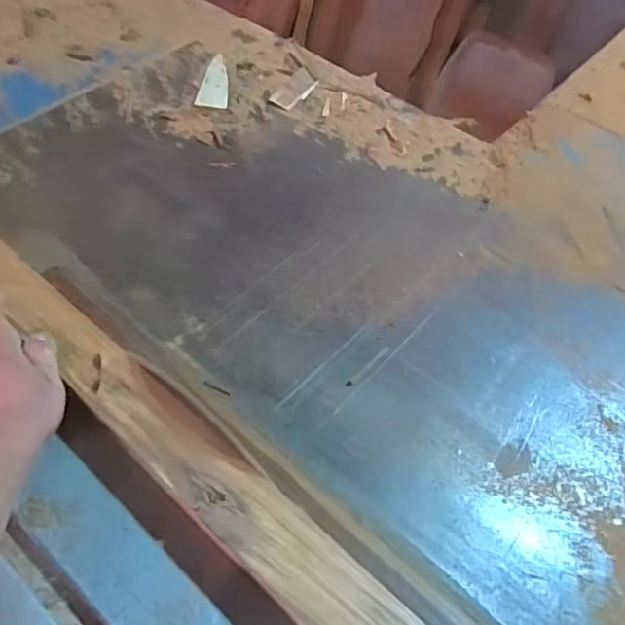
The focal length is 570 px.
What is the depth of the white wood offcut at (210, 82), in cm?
81.1
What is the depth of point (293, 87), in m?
0.80
